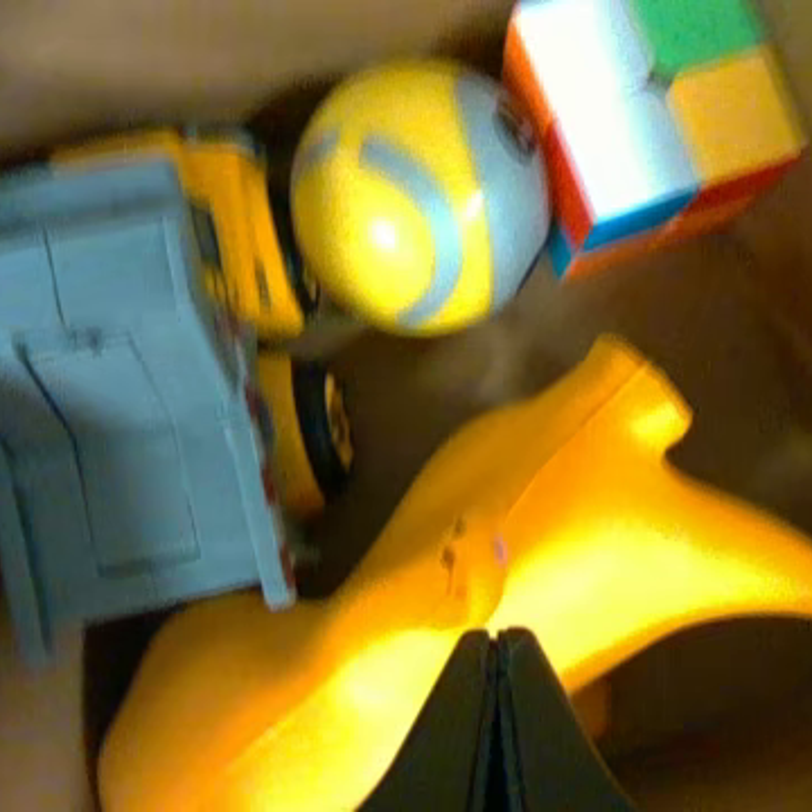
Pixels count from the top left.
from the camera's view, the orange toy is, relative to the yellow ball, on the right.
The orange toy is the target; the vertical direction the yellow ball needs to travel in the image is down.
